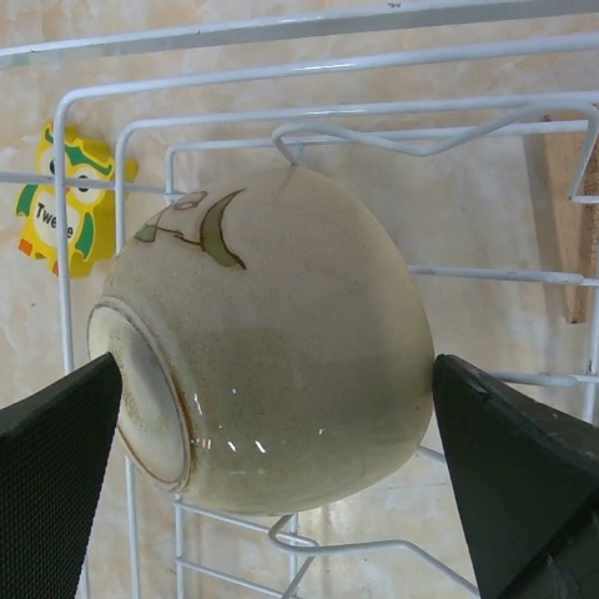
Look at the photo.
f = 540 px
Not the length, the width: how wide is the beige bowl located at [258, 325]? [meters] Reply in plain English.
Looks like 0.08 metres.
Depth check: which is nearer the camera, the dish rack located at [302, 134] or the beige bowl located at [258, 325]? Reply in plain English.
The beige bowl is nearer the lens.
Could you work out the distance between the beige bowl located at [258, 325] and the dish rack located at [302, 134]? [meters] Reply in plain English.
Close to 0.13 metres.
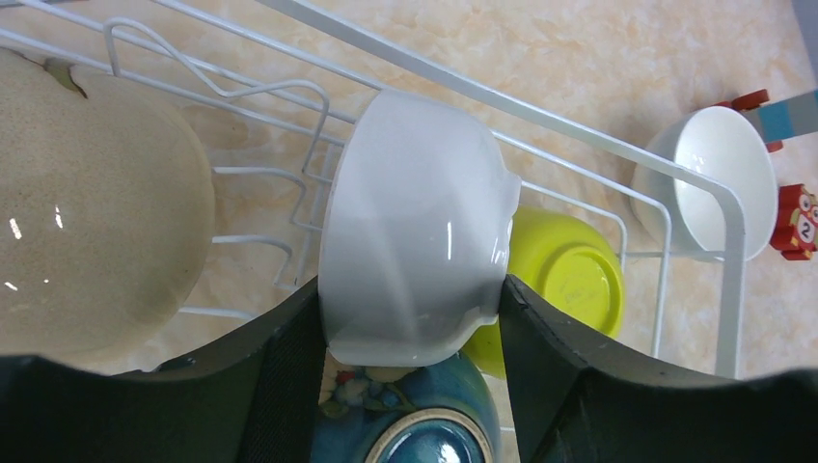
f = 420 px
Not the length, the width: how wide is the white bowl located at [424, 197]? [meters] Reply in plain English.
Looks like 0.06 metres.
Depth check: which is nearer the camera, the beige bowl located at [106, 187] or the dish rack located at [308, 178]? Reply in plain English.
The beige bowl is nearer the lens.
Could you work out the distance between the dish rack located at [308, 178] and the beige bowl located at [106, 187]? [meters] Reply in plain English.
Close to 0.13 metres.
